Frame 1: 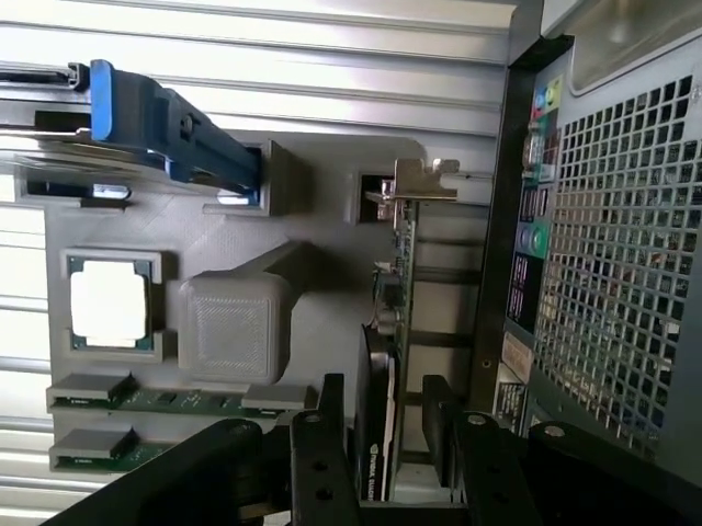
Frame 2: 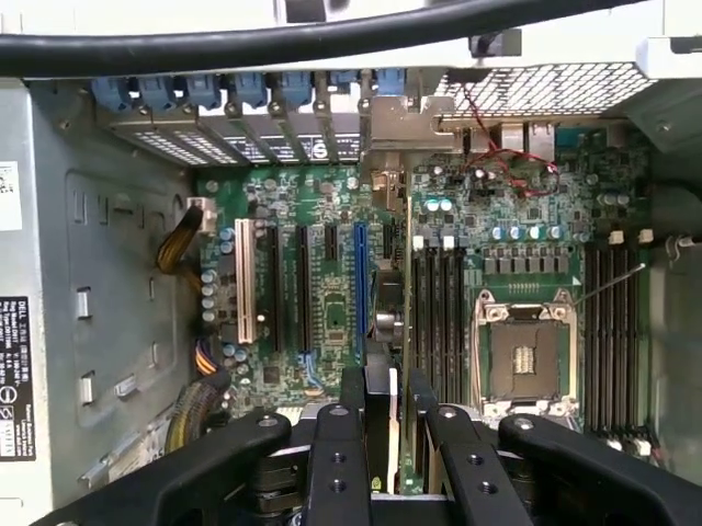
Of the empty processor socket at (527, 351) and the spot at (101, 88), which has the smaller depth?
Pretty sure it's the spot at (101, 88).

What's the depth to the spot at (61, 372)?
0.176 meters, roughly.

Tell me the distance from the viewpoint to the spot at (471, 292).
Approximately 0.308 meters.

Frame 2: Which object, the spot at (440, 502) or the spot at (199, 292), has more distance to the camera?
Farther: the spot at (199, 292)

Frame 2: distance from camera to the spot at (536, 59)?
About 0.154 meters from the camera.

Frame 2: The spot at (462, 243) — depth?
I'd estimate 0.289 meters.

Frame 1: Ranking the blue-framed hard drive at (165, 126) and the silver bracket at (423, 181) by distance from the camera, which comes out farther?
The farther one is the silver bracket.

